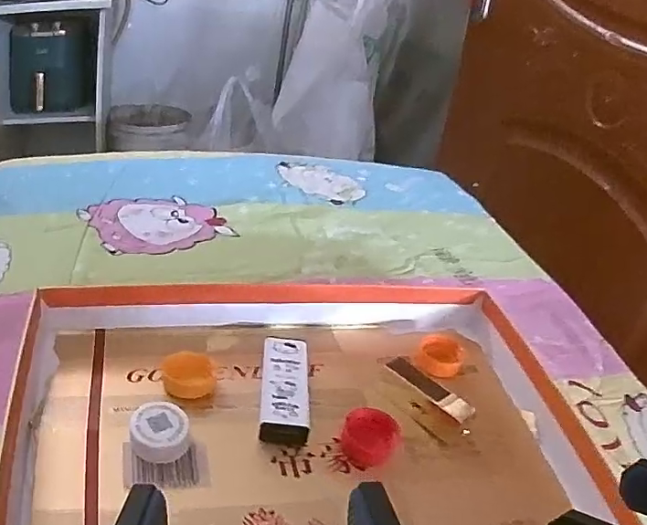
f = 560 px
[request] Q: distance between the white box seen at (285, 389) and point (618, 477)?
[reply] 21.9cm.
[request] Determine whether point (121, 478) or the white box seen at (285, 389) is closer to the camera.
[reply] Point (121, 478).
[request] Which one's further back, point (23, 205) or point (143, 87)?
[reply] Point (143, 87).
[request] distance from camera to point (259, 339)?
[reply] 34.6cm.
